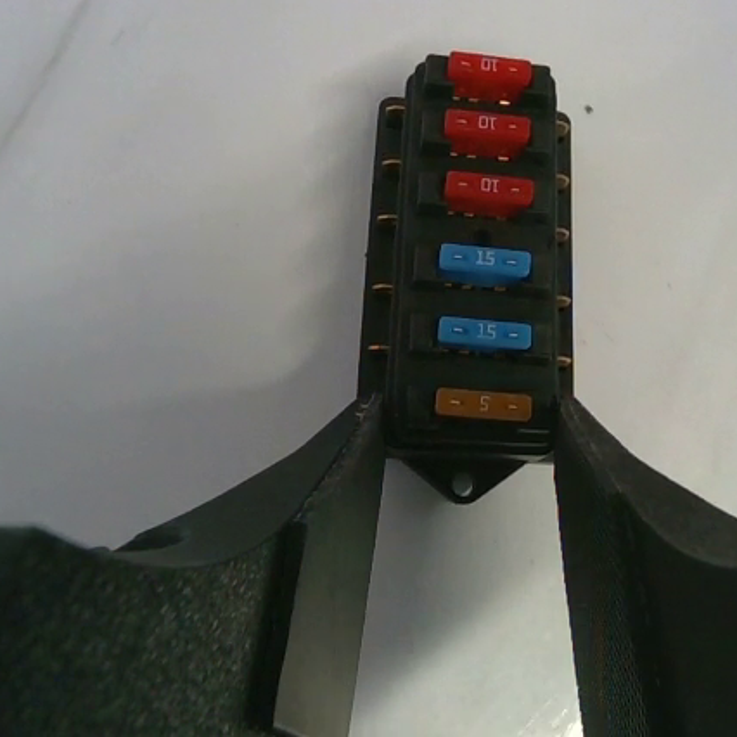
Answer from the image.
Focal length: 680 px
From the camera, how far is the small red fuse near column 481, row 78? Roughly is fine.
Approximately 159 millimetres.

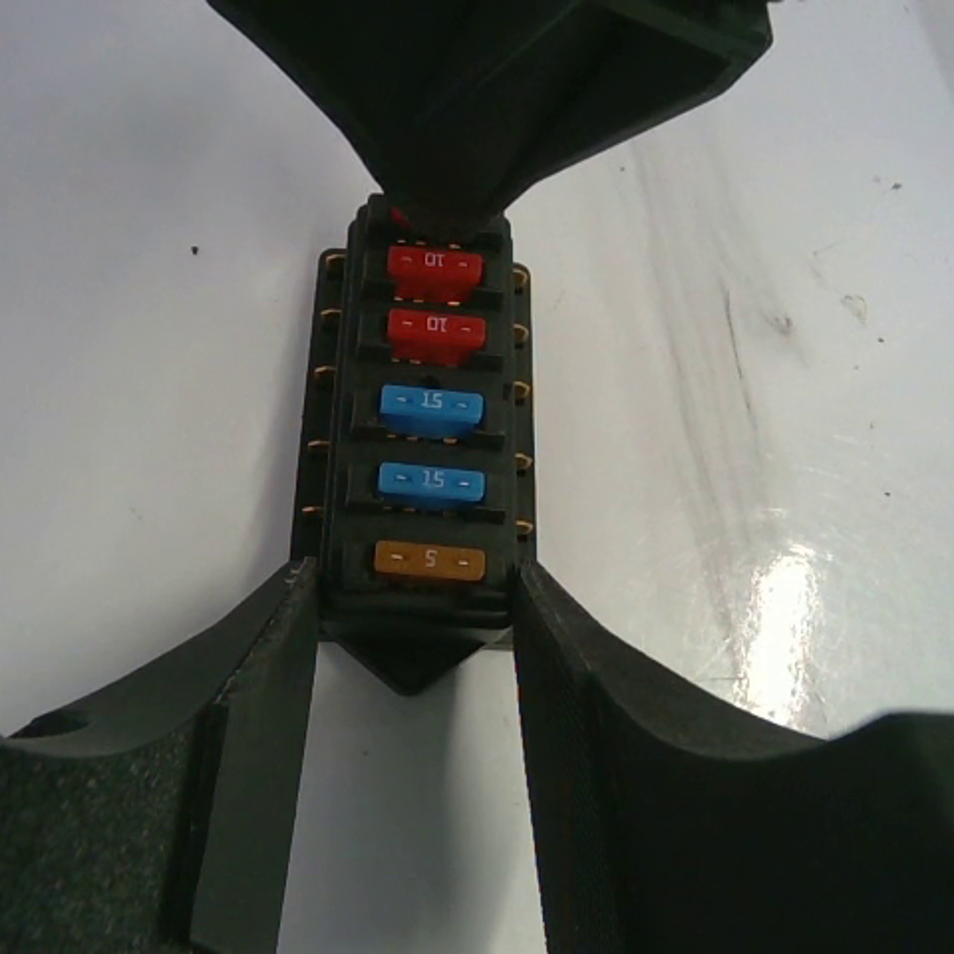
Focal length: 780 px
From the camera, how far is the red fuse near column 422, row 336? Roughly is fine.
Approximately 151 millimetres.

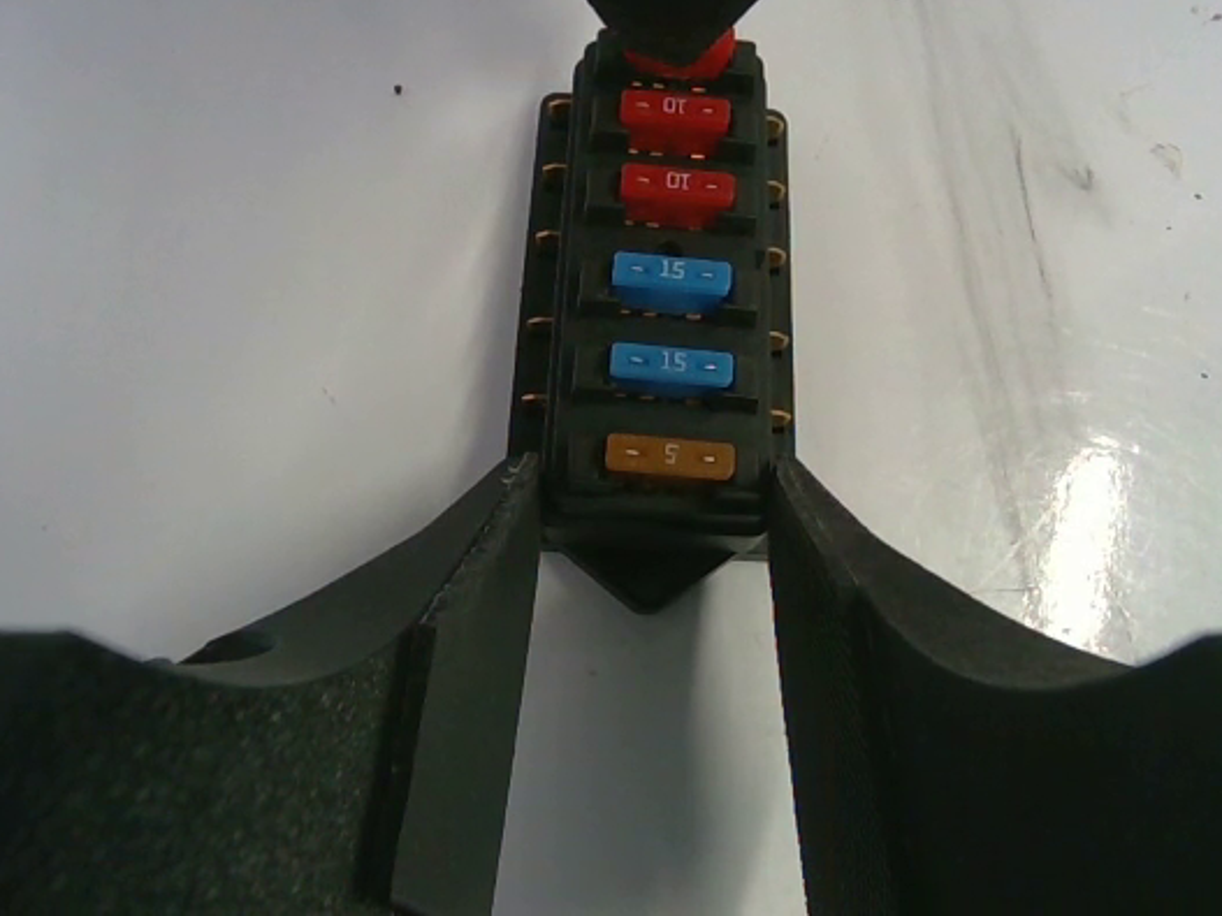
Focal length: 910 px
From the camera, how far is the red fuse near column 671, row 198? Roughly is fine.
Approximately 151 millimetres.

